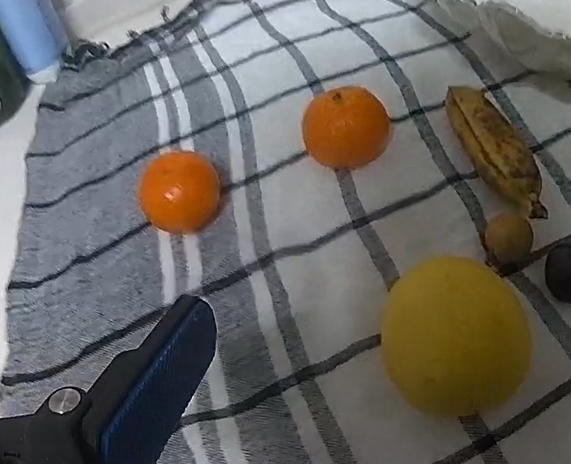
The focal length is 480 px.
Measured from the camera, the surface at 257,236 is 25.5 cm away.
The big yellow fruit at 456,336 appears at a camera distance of 14.9 cm.
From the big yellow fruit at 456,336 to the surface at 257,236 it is 13.1 cm.
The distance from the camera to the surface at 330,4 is 38.3 cm.
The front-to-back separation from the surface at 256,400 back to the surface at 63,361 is 3.5 cm.
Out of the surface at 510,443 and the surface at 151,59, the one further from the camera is the surface at 151,59.
